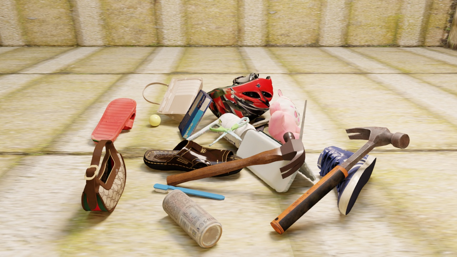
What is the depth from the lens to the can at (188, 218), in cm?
62.6
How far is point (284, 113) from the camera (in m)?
1.002
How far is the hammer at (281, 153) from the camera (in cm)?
74.6
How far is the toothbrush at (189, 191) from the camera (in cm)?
74.3
